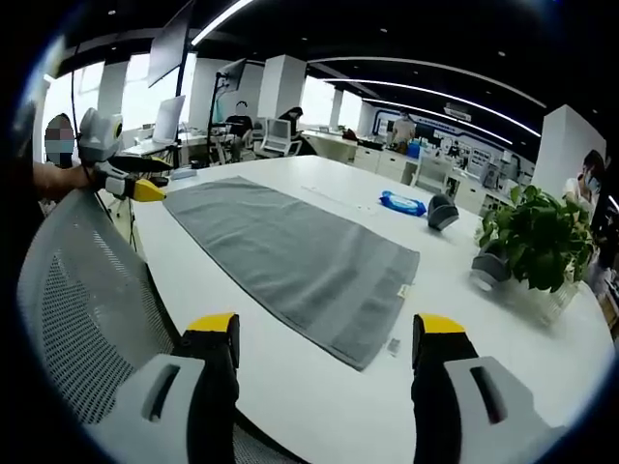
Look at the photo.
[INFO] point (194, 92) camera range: 306 centimetres.
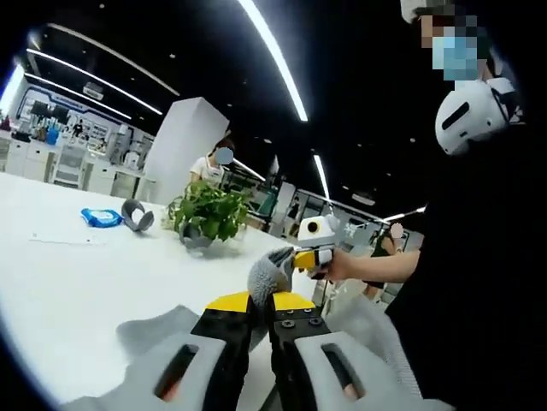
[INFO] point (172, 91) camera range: 313 centimetres.
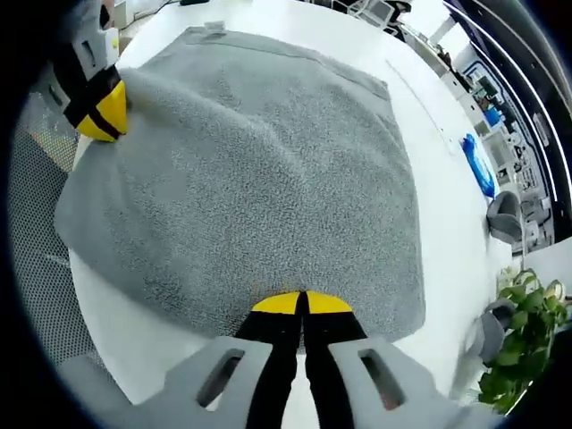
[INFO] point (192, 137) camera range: 12 centimetres.
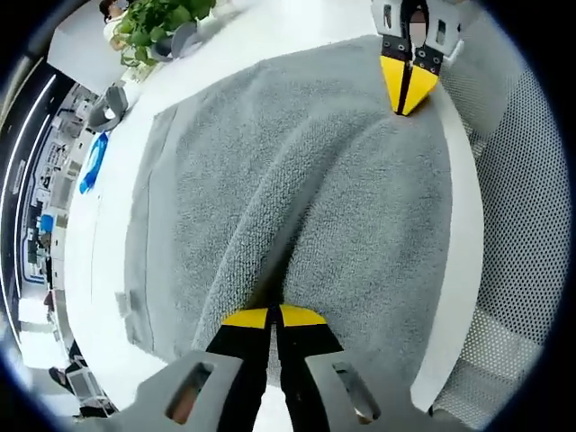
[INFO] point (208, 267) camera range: 14 centimetres.
